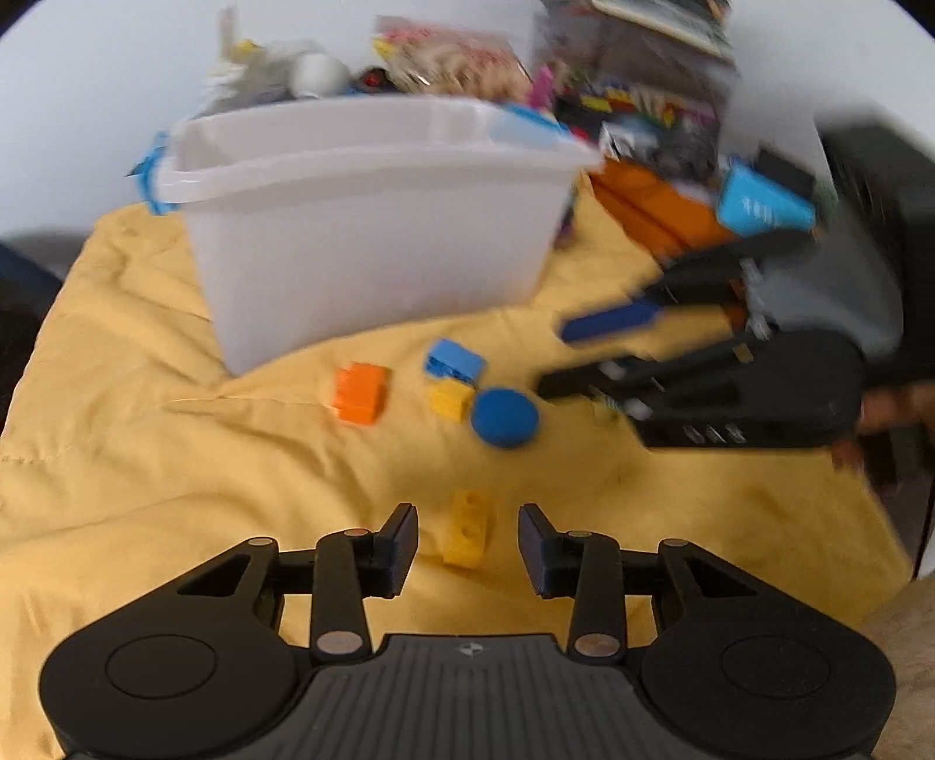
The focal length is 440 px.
Tell me how wide the small yellow cube is. Approximately 2.5 centimetres
Is the flat round blue disc small enough across to fit a 7 centimetres opening? (yes/no) Yes
Estimate how far from the lens the small yellow building brick at (467,528) is. Approximately 19.1 centimetres
What does the ridged orange building brick at (361,391) measure across? Approximately 3.0 centimetres
Which one is less deep in the scene, the rumpled yellow quilted cloth or the light blue building brick at (454,360)? The rumpled yellow quilted cloth
Can you estimate how wide the small yellow building brick at (467,528) actually is? Approximately 1.9 centimetres
